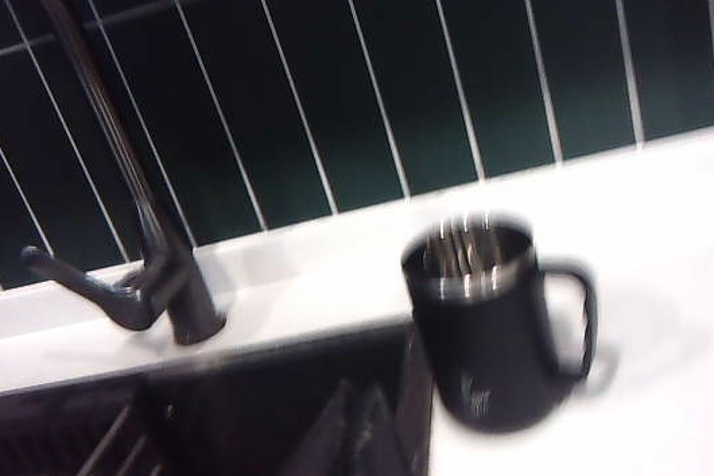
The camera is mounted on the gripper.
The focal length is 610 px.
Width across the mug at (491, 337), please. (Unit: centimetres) That'd be about 11.0 cm.
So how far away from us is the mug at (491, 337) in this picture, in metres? 0.346 m, roughly.
